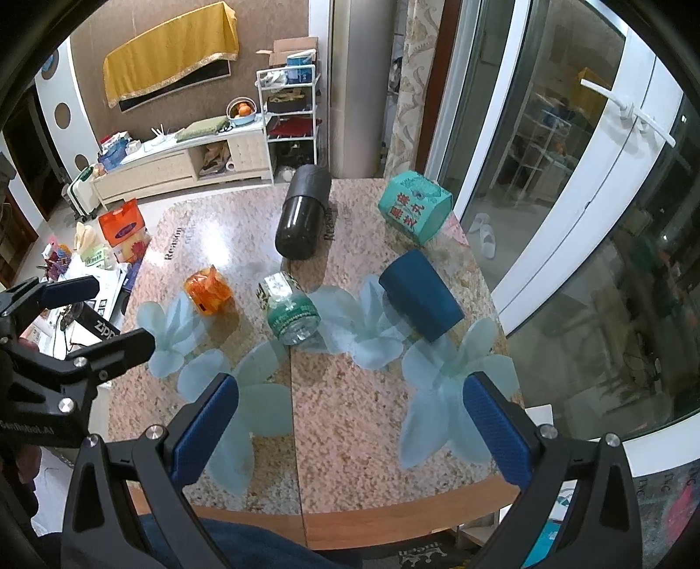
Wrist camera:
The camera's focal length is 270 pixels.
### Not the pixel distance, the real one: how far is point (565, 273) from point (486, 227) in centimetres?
119.8 cm

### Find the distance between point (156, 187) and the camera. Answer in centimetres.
158.2 cm

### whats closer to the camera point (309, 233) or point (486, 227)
point (309, 233)

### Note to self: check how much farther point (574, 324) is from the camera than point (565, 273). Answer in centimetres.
55.8 cm

